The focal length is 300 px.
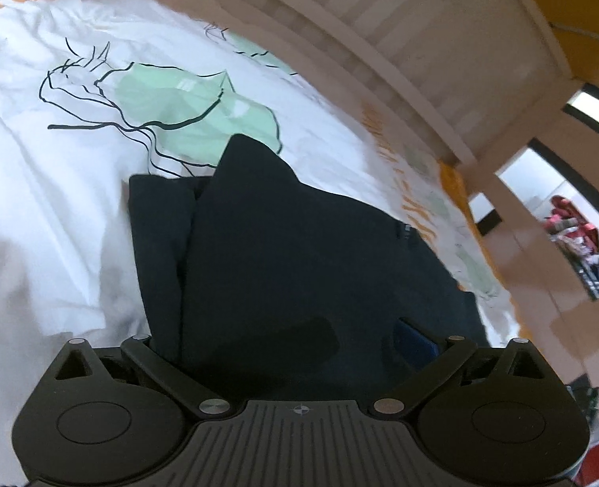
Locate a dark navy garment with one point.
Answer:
(288, 241)

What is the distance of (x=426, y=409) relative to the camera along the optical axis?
5.6cm

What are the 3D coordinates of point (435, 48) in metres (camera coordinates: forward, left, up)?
(0.838, -0.502, 0.733)

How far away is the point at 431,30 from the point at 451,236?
79.7 centimetres

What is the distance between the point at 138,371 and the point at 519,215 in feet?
3.77

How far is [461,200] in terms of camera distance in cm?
95.5

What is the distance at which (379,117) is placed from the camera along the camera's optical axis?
0.93m

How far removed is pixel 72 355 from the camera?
69mm

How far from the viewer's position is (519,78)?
2.779 feet

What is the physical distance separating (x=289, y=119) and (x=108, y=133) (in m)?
0.29

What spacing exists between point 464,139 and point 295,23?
2.710 ft

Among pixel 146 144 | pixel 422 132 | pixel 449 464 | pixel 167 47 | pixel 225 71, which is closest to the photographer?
pixel 449 464

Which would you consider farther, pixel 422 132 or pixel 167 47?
pixel 422 132

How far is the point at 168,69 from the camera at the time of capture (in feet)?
0.94

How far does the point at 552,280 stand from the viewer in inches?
25.40

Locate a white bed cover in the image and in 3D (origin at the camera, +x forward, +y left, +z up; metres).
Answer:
(66, 209), at (0.109, 0.112, 0.017)

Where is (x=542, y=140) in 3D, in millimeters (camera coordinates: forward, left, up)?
(834, -982, 428)

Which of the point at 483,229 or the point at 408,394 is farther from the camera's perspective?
the point at 483,229

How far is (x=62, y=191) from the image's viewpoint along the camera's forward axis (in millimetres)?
111
